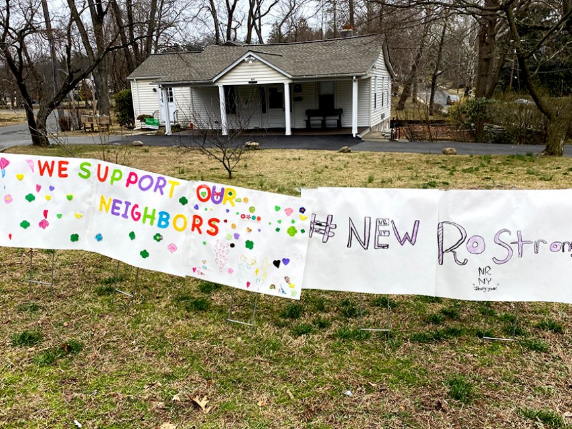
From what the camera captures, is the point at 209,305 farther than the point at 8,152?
No

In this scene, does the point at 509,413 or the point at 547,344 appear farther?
the point at 547,344

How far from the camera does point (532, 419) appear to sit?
9.01 feet

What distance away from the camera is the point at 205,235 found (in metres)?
3.85

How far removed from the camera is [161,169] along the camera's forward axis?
12266 millimetres

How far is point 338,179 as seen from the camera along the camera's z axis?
10496 millimetres

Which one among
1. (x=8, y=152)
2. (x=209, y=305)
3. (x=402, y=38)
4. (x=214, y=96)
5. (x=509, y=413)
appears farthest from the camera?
(x=402, y=38)

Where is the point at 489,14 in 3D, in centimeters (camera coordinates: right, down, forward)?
(503, -494, 1145)

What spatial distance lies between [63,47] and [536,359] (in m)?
21.5

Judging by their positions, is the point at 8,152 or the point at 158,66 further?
the point at 158,66

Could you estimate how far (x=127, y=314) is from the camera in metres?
4.12

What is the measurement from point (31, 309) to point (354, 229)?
3.00 meters

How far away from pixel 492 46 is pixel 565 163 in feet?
35.2

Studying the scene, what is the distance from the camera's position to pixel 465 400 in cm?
291

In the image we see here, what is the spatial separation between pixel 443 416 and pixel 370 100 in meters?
21.3

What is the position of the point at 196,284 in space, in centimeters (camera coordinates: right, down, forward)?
(-93, 74, 482)

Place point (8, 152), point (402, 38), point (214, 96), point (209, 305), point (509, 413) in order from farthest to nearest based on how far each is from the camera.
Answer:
point (402, 38)
point (214, 96)
point (8, 152)
point (209, 305)
point (509, 413)

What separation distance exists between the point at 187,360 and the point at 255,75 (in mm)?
19153

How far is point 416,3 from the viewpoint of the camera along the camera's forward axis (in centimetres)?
1106

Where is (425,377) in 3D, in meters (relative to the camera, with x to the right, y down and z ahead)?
(0.95, 1.11, 3.15)

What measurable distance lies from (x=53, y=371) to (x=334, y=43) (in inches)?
955

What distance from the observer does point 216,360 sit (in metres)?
3.39

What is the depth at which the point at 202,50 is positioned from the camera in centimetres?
2689
